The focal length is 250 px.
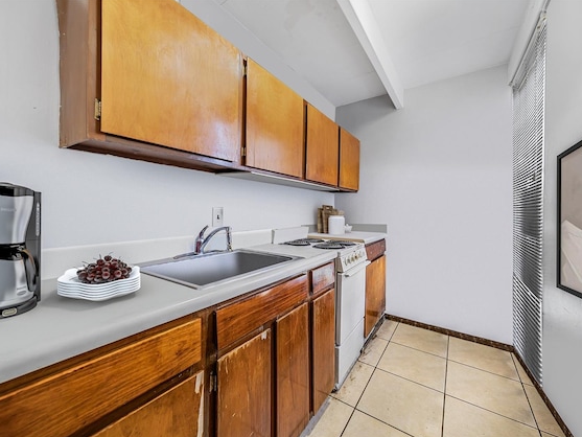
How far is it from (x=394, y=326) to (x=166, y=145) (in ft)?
8.94

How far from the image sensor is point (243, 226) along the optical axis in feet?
6.24

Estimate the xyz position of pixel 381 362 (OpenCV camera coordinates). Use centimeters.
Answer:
(76, 119, 204)

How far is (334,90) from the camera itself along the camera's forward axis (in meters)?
2.81

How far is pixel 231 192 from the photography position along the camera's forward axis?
1805 millimetres

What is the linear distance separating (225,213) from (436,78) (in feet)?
8.26

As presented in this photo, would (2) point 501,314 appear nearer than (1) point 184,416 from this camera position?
No

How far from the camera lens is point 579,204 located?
1.16 metres

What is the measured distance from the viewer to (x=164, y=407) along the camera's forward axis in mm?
733

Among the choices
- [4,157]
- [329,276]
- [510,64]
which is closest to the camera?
[4,157]

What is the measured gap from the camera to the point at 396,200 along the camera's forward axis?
110 inches

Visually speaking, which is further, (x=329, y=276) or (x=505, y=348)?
(x=505, y=348)

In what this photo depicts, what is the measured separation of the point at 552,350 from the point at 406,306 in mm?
1312

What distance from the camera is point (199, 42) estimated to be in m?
1.16

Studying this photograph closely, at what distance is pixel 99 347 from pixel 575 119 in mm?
2188

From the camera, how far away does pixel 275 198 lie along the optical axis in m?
2.21

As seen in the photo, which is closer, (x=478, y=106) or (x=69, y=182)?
(x=69, y=182)

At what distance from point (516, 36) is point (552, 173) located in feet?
4.03

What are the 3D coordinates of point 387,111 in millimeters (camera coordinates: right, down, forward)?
(1109, -1227, 2852)

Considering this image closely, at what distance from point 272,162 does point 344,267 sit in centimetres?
84

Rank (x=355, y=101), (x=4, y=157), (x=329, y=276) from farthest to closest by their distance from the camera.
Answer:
(x=355, y=101) → (x=329, y=276) → (x=4, y=157)

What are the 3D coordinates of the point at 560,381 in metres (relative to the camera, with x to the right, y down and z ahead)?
(1.56, 0.94, 1.38)

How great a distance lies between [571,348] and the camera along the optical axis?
1278mm
